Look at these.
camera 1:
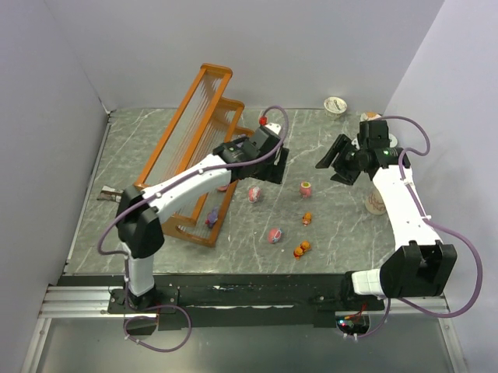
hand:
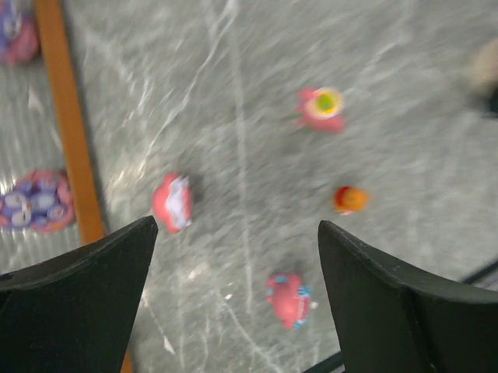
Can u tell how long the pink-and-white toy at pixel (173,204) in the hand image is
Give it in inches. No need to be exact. around 2 inches
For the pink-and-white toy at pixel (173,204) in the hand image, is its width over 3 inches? no
